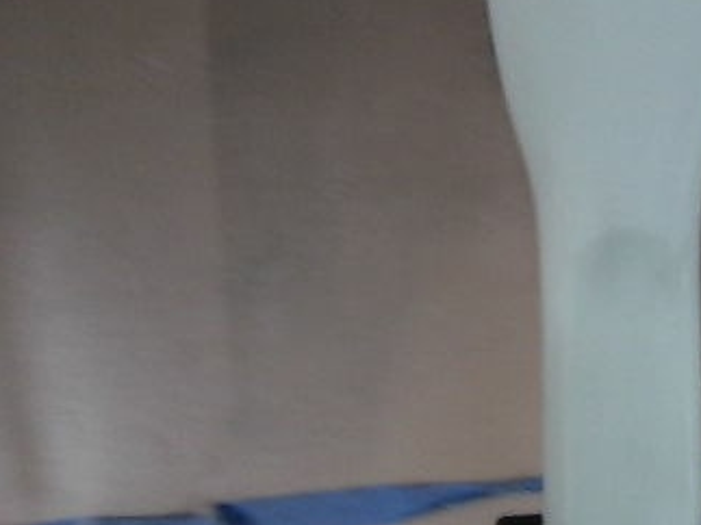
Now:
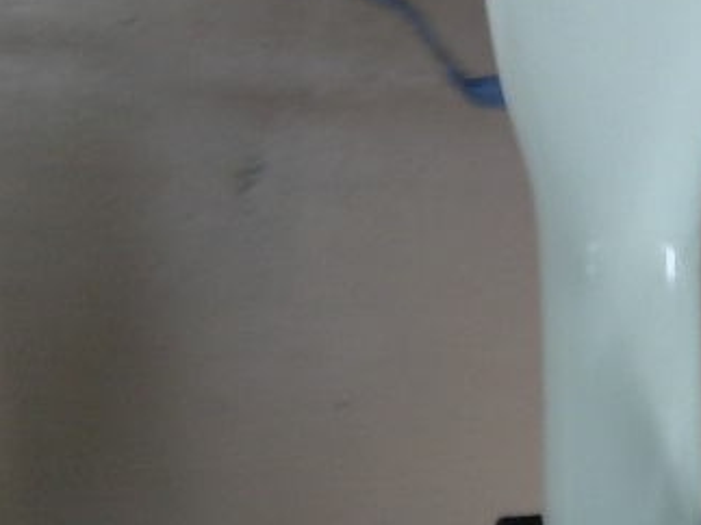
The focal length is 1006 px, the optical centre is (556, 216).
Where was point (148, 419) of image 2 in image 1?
out of view
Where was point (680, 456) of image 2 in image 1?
moved
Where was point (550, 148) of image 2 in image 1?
moved
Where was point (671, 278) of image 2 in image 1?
moved
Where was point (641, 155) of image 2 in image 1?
moved
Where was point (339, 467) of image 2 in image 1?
out of view
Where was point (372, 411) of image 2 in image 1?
out of view
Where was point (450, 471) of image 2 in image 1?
out of view
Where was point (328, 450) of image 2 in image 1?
out of view
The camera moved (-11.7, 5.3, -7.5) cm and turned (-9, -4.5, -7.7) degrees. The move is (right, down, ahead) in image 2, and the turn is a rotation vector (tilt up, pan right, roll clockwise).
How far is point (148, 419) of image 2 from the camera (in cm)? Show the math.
Match in image 1: out of view, so can't triangulate
Depth: about 32.2 cm
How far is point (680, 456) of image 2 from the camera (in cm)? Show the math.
Match in image 1: it moved, so can't triangulate
Depth: about 14.5 cm
